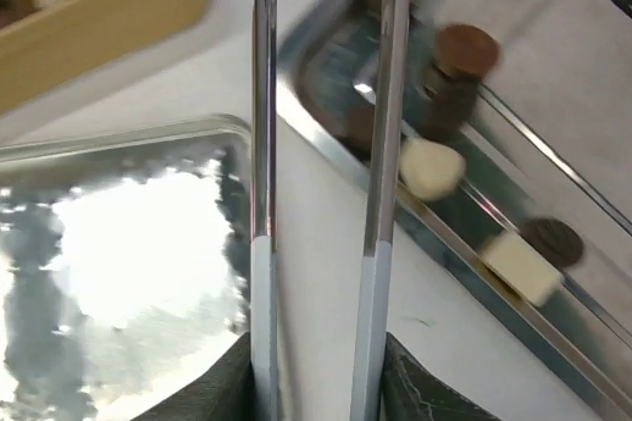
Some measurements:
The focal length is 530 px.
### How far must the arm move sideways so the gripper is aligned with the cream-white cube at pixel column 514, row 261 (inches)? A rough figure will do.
4 inches right

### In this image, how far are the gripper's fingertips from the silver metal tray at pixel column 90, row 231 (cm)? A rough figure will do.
19 centimetres

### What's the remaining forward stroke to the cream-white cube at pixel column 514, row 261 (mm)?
95 millimetres

